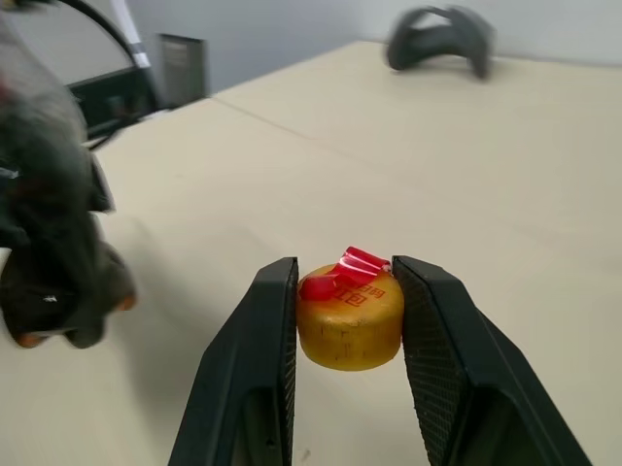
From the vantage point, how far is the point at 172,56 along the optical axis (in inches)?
36.04

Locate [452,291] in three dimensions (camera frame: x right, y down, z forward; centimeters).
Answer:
(2.8, 1.2, 7.6)

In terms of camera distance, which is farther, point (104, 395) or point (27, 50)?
point (104, 395)

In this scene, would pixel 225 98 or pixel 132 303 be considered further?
pixel 225 98

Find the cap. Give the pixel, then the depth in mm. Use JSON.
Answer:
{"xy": [350, 321], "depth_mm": 80}

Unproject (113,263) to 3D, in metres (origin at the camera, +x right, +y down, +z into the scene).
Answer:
(-0.085, 0.015, 0.168)

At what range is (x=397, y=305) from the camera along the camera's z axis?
0.282 ft

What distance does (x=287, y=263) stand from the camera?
9.3 cm

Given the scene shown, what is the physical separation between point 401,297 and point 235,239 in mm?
265

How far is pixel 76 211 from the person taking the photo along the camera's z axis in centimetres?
14.3

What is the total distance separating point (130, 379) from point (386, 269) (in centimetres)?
20.9

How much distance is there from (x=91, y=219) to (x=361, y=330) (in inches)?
4.72

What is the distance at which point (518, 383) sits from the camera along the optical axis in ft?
0.20

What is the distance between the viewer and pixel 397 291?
89 mm

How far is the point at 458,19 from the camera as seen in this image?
0.54 metres

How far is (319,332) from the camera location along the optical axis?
0.271ft

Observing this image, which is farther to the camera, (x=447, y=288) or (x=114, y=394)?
(x=114, y=394)

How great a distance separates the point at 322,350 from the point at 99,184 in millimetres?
125
